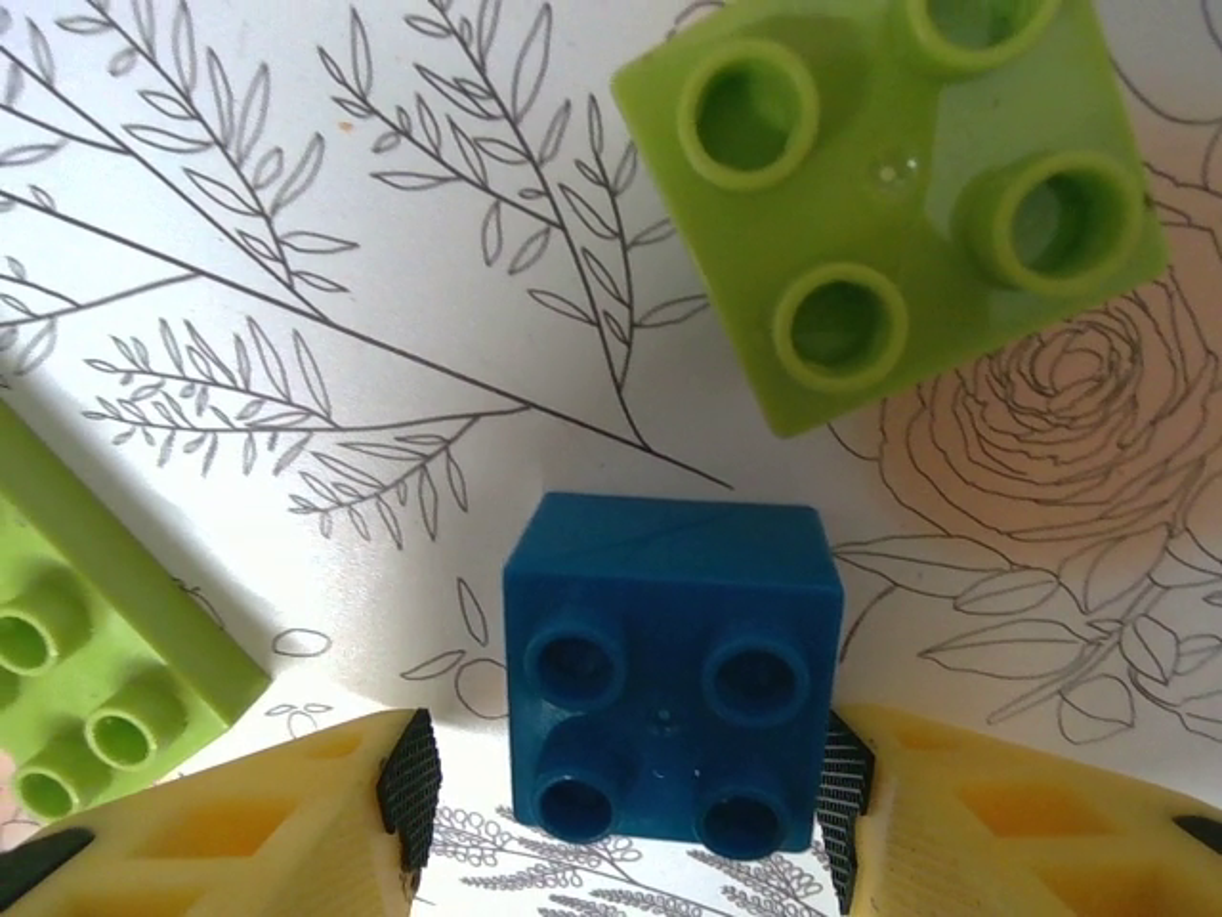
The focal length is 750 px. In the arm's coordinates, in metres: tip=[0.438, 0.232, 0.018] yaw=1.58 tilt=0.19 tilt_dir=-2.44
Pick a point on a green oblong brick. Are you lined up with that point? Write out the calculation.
Green oblong brick: at (86, 660)
Where the gripper would land: (626, 742)
Error right in the picture ≈ -0.066 m
Error up in the picture ≈ 0.012 m
Picture right, in the arm's axes = (cos(yaw), sin(yaw)) = (cos(1.58), sin(1.58)) = (-0.009, 1.000)
Picture up, in the arm's axes = (-sin(yaw), cos(yaw)) = (-1.000, -0.009)
Move = error right × picture right + error up × picture up = -0.066 × (-0.009, 1.000) + 0.012 × (-1.000, -0.009) = (-0.011, -0.066) m
New position = tip + move = (0.438, 0.232) + (-0.011, -0.066) = (0.427, 0.166) m
Distance to move = √((-0.011)² + (-0.066)²) = 0.067 m
Lined up (within 0.02 m)? 0.067 ≥ 0.02, so no
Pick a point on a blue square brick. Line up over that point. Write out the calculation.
Blue square brick: at (669, 690)
Where the gripper would land: (626, 742)
Error right in the picture ≈ 0.006 m
Error up in the picture ≈ 0.020 m
Picture right, in the arm's axes = (cos(yaw), sin(yaw)) = (cos(1.58), sin(1.58)) = (-0.009, 1.000)
Picture up, in the arm's axes = (-sin(yaw), cos(yaw)) = (-1.000, -0.009)
Move = error right × picture right + error up × picture up = 0.006 × (-0.009, 1.000) + 0.020 × (-1.000, -0.009) = (-0.020, 0.006) m
New position = tip + move = (0.438, 0.232) + (-0.020, 0.006) = (0.418, 0.238) m
Distance to move = √((-0.020)² + 0.006²) = 0.021 m
Lined up to begin with (within 0.02 m)? 0.021 ≥ 0.02, so no
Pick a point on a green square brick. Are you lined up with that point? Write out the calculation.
Green square brick: at (888, 191)
Where the gripper would land: (626, 742)
Error right in the picture ≈ 0.022 m
Error up in the picture ≈ 0.064 m
Picture right, in the arm's axes = (cos(yaw), sin(yaw)) = (cos(1.58), sin(1.58)) = (-0.009, 1.000)
Picture up, in the arm's axes = (-sin(yaw), cos(yaw)) = (-1.000, -0.009)
Move = error right × picture right + error up × picture up = 0.022 × (-0.009, 1.000) + 0.064 × (-1.000, -0.009) = (-0.064, 0.021) m
New position = tip + move = (0.438, 0.232) + (-0.064, 0.021) = (0.374, 0.253) m
Distance to move = √((-0.064)² + 0.021²) = 0.067 m
Lined up (within 0.02 m)? 0.067 ≥ 0.02, so no
